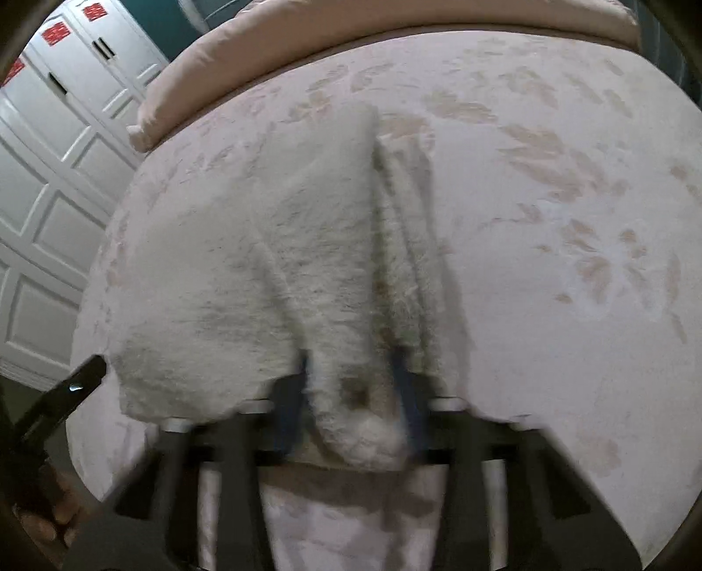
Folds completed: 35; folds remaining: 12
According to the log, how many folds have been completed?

35 folds

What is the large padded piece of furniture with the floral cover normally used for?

Sleeping or resting on

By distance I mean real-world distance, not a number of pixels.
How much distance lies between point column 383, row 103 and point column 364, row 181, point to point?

~20 centimetres

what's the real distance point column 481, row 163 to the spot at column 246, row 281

~18 centimetres

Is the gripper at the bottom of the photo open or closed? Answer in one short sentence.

The gripper is open, with its fingers apart.

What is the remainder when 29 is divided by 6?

5

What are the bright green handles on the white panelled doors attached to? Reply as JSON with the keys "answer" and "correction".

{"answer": "the white panelled doors", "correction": "The handles are black, not bright green."}

